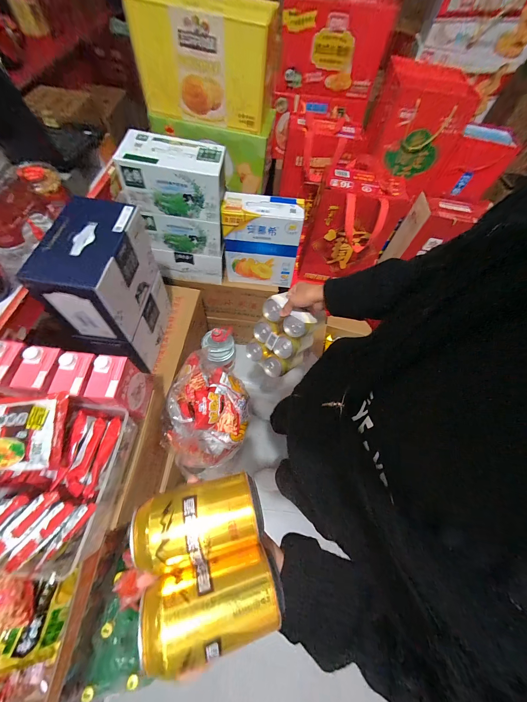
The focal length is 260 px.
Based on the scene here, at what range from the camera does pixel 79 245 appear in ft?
1.868

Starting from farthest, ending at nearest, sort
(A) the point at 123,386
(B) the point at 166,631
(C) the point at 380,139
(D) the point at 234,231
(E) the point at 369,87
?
1. (E) the point at 369,87
2. (C) the point at 380,139
3. (D) the point at 234,231
4. (A) the point at 123,386
5. (B) the point at 166,631

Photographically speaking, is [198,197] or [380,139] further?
[380,139]

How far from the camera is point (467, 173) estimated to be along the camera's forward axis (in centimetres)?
104.3

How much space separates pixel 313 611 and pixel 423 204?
4.434 feet

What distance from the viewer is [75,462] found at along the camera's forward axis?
1.707 ft

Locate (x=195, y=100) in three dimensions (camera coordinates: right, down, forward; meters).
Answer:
(-0.232, -0.854, 0.889)

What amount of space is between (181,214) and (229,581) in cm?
91.8

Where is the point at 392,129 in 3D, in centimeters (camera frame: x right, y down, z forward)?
(48.0, -82.6, 97.6)

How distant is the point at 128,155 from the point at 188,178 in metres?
0.165

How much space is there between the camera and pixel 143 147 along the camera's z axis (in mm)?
752

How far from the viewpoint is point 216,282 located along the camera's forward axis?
3.651ft

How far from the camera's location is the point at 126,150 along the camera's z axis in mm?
722

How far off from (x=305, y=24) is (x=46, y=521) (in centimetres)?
168.2

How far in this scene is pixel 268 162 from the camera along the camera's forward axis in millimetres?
1147

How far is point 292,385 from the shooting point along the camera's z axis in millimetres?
1467

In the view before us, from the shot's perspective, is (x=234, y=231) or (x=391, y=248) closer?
(x=234, y=231)

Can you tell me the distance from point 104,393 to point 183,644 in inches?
17.60

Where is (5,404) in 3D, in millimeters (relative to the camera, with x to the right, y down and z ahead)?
(-501, 104, 509)

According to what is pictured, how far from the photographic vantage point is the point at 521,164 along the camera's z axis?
1.780m

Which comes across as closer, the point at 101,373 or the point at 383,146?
the point at 101,373

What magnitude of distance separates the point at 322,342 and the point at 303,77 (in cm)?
111.8

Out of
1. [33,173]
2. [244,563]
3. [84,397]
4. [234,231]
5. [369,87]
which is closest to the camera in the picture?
[244,563]
